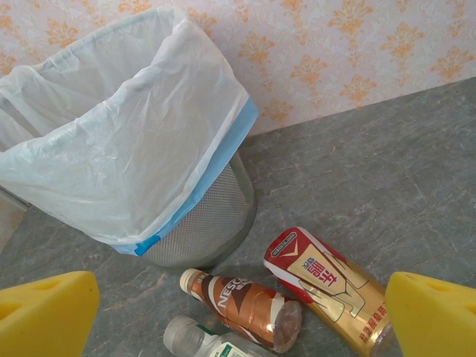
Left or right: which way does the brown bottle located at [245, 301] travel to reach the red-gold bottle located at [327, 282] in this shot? right
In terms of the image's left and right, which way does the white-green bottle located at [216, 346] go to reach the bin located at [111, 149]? left
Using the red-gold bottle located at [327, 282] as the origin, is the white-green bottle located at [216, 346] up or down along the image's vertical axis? down
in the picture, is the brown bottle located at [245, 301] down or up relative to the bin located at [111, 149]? down
